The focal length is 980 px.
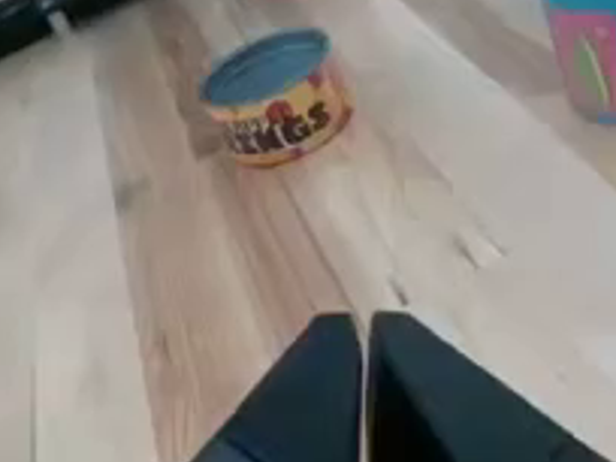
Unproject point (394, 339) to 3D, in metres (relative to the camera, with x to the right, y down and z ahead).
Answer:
(0.008, 0.011, 0.098)

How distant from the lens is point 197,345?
340 mm

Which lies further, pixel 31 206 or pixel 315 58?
pixel 31 206

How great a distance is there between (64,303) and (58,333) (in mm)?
17

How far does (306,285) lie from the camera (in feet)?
1.132

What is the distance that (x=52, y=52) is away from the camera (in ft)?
2.113

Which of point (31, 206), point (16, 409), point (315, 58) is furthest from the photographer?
point (31, 206)

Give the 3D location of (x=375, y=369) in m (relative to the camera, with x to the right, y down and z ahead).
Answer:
(0.006, 0.013, 0.093)

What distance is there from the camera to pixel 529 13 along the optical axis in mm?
436

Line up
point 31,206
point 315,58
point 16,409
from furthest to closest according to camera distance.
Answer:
1. point 31,206
2. point 315,58
3. point 16,409

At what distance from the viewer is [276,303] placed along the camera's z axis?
1.126 ft

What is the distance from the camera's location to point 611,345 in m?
0.272

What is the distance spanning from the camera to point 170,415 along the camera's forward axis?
0.318m

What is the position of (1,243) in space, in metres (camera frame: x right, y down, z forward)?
(-0.144, 0.006, 0.455)

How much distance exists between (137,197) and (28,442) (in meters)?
0.139

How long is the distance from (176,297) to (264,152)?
0.281 feet

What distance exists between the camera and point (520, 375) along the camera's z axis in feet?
0.908

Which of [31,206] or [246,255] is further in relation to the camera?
[31,206]

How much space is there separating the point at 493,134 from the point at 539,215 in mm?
56

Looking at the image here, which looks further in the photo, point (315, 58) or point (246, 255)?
point (315, 58)

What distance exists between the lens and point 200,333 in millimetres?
346

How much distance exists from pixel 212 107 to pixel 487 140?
0.404 feet
